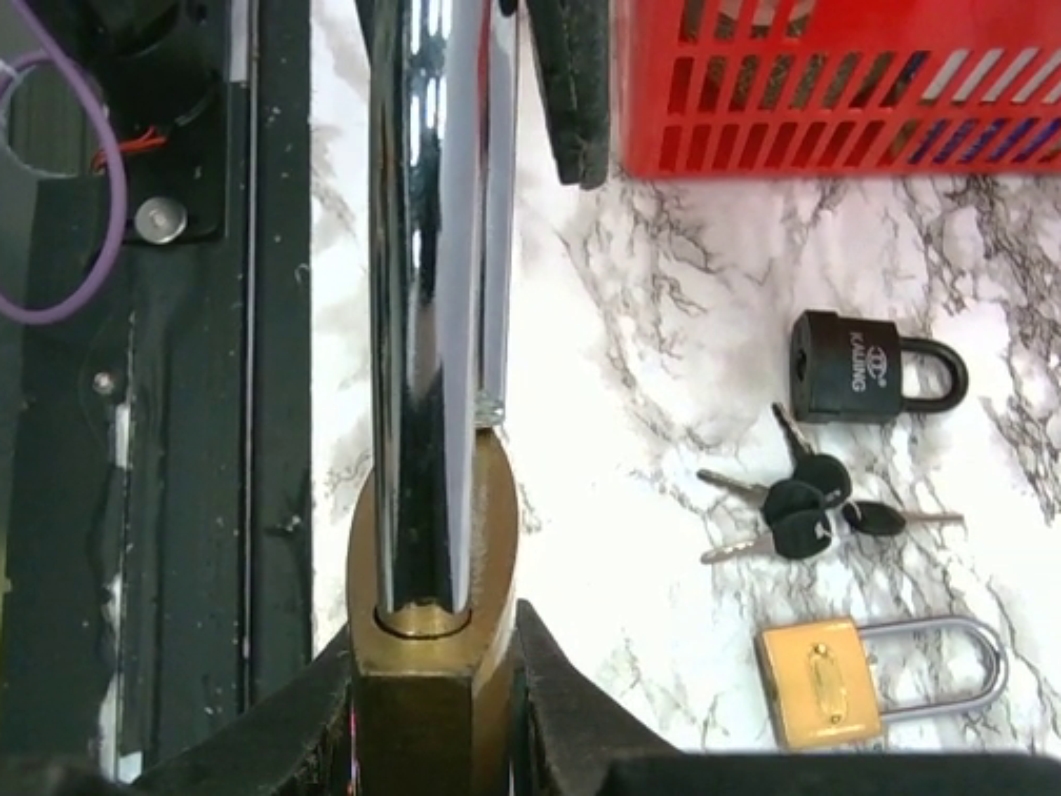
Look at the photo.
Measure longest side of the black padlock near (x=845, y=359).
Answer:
9.1 cm
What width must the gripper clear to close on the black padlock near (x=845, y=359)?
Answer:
5.3 cm
